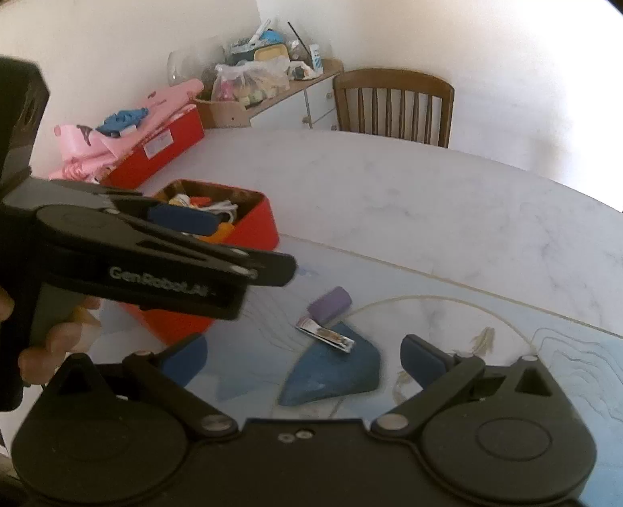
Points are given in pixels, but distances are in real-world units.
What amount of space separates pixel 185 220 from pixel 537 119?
1160mm

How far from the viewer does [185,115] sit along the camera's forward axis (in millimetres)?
608

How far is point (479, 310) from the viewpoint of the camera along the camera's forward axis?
0.815ft

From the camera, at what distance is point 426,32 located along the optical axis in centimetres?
77.1

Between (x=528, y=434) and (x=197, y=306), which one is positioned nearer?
(x=528, y=434)

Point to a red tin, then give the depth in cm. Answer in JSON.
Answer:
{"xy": [259, 229], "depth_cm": 31.5}

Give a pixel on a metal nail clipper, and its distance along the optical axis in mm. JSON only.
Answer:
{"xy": [325, 334], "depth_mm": 253}

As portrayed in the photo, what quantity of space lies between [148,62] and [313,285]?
2.834 feet

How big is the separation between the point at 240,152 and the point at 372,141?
26.2cm

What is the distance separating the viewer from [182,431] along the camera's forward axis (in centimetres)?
4.9

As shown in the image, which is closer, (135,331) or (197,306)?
(197,306)

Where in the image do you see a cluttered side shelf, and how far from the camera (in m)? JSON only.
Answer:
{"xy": [263, 81], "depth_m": 0.728}

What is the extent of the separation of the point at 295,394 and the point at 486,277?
22.2 cm

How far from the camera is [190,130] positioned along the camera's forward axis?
25.09 inches

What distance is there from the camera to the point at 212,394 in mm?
227

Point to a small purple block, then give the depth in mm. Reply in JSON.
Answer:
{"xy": [329, 305], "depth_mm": 264}

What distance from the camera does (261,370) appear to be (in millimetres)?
240

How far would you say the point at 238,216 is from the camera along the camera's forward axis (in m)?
0.37

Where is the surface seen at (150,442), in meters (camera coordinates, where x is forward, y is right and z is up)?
(0.043, -0.031, -0.037)

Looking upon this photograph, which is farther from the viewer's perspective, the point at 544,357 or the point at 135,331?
the point at 135,331

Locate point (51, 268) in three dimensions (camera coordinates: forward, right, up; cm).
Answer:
(6.9, -8.4, -0.4)
